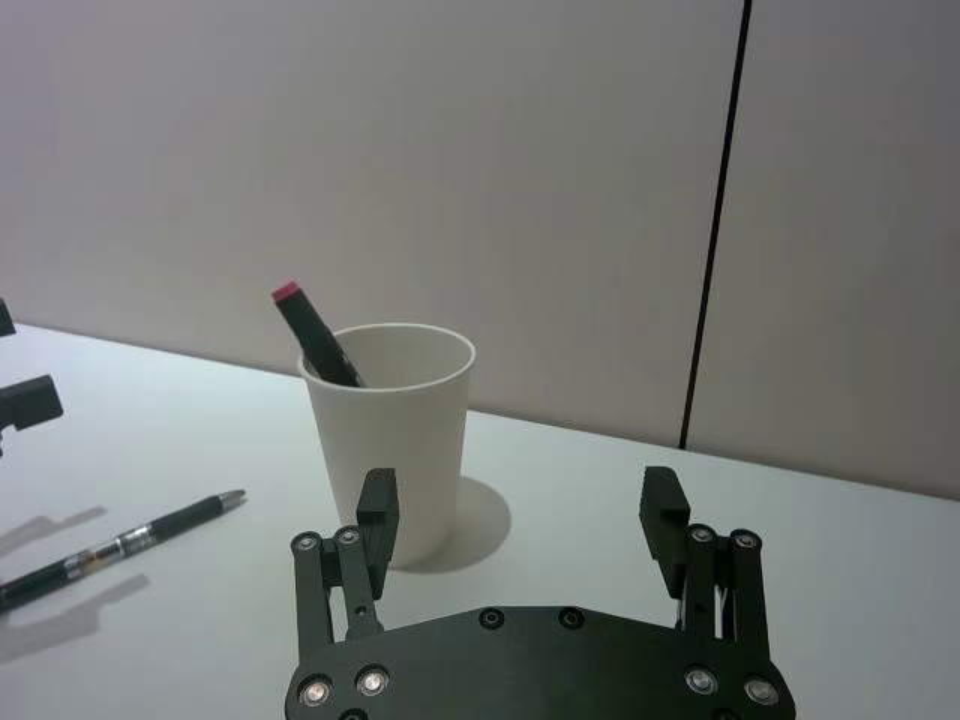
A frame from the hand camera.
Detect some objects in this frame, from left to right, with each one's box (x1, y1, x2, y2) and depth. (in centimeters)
black pen: [0, 490, 246, 614]; 31.7 cm
black marker: [272, 282, 364, 387]; 29.4 cm
white paper cup: [298, 322, 476, 567]; 27.0 cm

